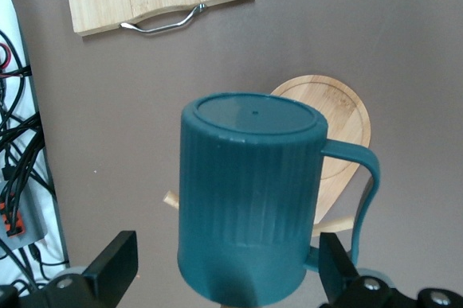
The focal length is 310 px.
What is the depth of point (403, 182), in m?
0.38
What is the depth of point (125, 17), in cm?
39.7
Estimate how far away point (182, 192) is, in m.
0.16
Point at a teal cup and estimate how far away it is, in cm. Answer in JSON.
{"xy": [254, 148], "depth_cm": 13.1}
